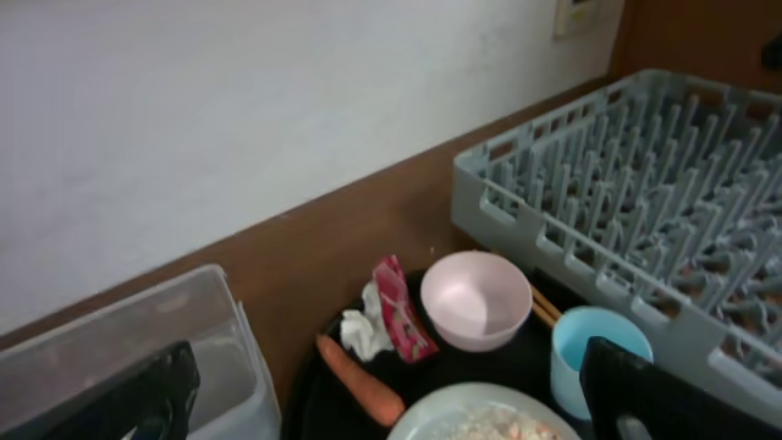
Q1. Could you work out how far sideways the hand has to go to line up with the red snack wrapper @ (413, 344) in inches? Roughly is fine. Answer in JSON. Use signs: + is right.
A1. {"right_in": 1}

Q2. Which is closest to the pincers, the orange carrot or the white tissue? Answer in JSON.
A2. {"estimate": "orange carrot"}

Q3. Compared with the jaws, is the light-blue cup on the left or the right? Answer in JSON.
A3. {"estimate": "right"}

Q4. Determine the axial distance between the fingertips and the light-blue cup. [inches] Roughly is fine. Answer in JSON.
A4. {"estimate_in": 9}

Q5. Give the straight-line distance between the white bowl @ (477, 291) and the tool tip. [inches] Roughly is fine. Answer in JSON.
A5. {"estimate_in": 16}

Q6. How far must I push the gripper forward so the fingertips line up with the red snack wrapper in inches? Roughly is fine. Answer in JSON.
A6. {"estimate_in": 10}

